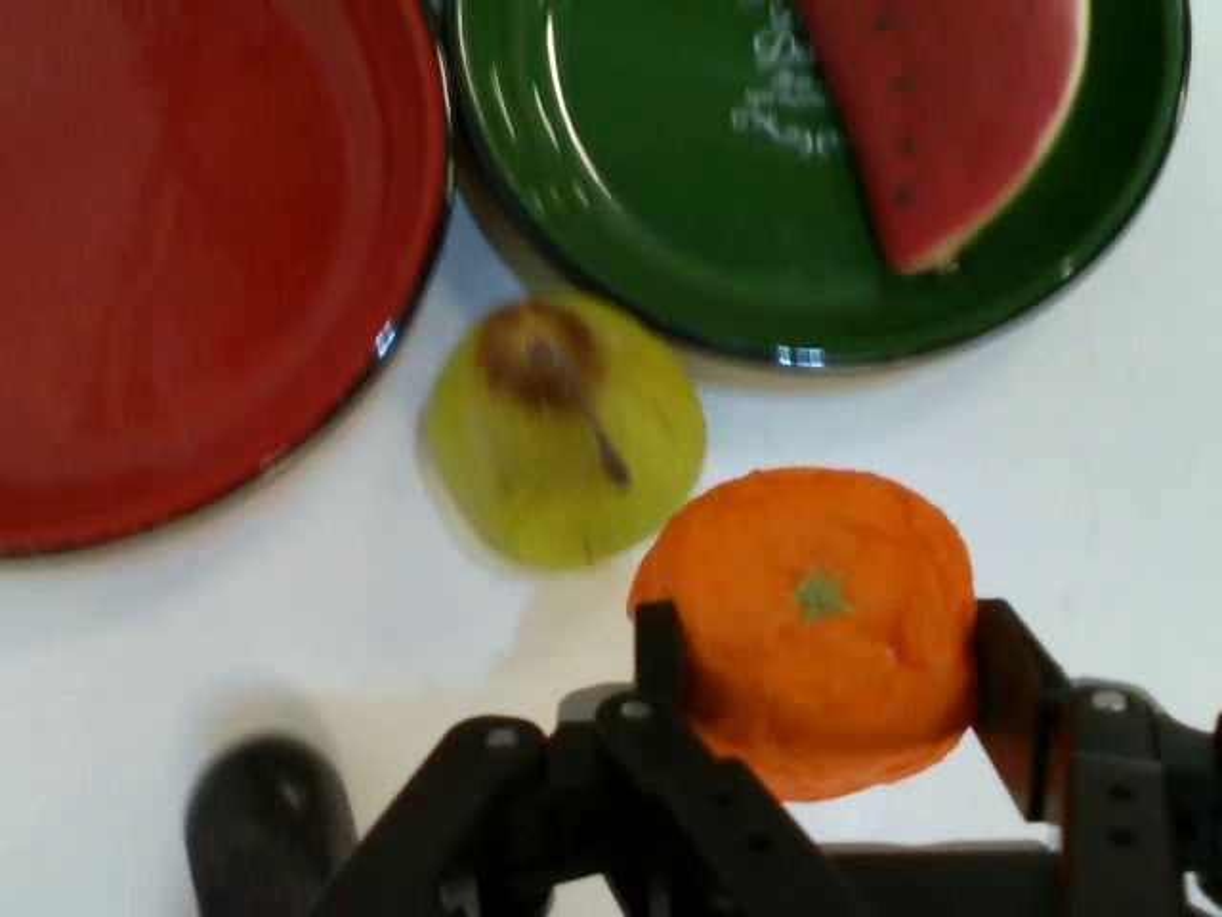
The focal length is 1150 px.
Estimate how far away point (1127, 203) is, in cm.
34.6
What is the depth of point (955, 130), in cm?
34.4
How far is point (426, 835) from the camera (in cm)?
11.2
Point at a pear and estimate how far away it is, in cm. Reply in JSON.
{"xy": [566, 419], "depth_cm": 27.4}
